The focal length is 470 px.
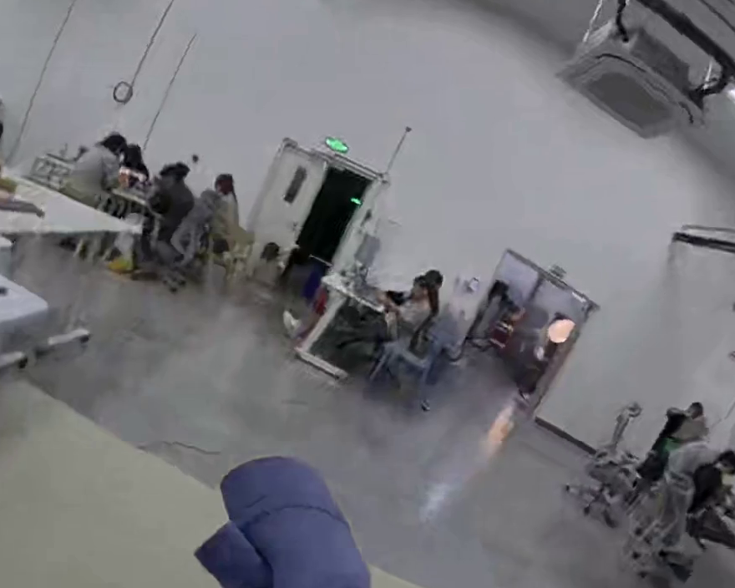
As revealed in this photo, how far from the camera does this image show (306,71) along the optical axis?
6.540 meters

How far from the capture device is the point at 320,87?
657.0 centimetres

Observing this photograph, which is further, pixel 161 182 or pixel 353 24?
pixel 353 24

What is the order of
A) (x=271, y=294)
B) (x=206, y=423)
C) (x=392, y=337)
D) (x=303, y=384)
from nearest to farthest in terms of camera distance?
(x=206, y=423)
(x=303, y=384)
(x=392, y=337)
(x=271, y=294)

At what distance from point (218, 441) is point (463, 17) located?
6.873 m

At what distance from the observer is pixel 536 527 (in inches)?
128.55

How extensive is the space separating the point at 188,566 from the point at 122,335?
2.452 m

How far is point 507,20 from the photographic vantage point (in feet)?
21.188

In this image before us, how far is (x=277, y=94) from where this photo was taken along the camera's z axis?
6.570 m

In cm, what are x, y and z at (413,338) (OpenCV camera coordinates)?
(45.9, 43.7, 476.0)

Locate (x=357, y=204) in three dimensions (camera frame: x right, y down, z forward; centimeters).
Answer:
(-11.5, -129.3, 682.7)

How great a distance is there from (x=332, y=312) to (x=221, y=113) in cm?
414.5

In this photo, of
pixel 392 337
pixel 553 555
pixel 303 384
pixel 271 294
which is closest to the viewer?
pixel 553 555

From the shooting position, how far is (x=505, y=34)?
6.488 metres

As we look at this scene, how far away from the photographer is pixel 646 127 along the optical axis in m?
3.623

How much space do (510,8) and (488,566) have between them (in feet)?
23.172

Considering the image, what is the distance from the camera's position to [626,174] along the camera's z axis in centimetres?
667.8

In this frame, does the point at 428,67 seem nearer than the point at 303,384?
No

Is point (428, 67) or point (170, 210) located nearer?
point (170, 210)

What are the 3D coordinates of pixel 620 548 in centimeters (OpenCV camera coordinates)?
(253.6, 223.8, 373.0)

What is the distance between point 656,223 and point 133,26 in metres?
8.645

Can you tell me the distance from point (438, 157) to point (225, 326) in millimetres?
4113

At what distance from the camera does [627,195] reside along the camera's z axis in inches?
264.13
